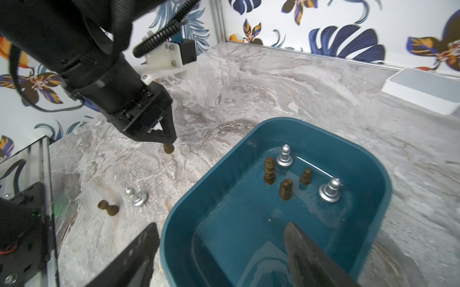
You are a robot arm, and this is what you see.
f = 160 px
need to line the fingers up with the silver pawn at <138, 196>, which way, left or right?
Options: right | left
left
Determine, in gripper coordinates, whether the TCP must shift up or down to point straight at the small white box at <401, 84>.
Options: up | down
up
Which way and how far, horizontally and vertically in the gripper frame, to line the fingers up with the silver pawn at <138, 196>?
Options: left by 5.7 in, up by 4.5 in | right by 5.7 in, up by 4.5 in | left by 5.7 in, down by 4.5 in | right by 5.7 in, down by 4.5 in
left by 5.7 in, down by 4.5 in
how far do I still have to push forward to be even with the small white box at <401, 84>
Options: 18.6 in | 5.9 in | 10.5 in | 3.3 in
10.5 in
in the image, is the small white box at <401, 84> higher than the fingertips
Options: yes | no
yes
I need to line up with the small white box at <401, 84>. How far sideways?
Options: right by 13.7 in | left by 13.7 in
right by 13.7 in
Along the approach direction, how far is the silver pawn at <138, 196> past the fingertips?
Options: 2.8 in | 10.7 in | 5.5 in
5.5 in
